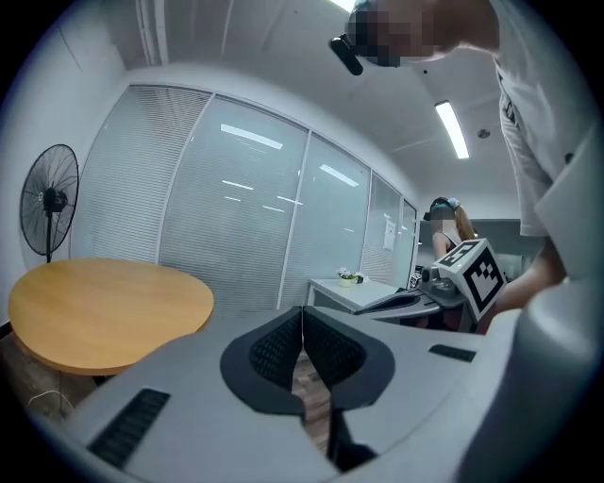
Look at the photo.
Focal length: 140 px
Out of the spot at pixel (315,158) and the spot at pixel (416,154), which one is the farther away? The spot at pixel (416,154), I'd say.
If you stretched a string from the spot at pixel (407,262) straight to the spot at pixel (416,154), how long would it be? The distance is about 2.38 m.
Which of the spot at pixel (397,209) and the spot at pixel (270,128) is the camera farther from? The spot at pixel (397,209), I'd say.
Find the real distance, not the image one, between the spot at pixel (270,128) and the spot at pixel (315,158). Looks like 0.57 m.
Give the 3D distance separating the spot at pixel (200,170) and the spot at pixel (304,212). About 1.01 m apart.
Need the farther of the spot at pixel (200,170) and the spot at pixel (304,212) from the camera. The more distant is the spot at pixel (304,212).
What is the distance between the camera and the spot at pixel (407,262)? I'd estimate 2.59 m.
